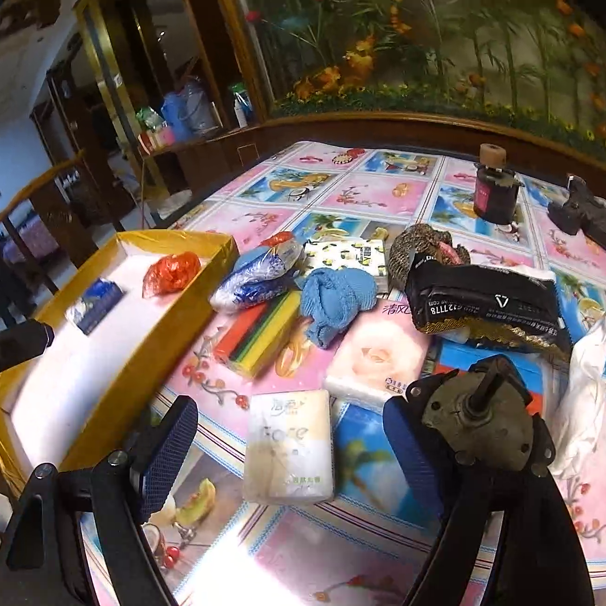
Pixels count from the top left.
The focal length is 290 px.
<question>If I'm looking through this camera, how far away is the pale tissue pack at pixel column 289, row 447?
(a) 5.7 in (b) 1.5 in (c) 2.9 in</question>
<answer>(a)</answer>
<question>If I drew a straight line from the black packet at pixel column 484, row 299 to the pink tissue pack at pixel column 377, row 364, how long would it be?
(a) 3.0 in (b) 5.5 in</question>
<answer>(a)</answer>
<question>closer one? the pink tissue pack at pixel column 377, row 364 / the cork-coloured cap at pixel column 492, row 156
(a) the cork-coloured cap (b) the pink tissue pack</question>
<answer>(b)</answer>
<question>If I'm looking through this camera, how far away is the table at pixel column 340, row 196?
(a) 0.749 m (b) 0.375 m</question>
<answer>(b)</answer>
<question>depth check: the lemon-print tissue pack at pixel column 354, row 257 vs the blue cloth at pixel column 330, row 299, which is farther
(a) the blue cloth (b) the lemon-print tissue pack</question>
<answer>(b)</answer>
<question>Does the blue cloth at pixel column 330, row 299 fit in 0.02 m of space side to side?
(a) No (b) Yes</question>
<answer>(a)</answer>
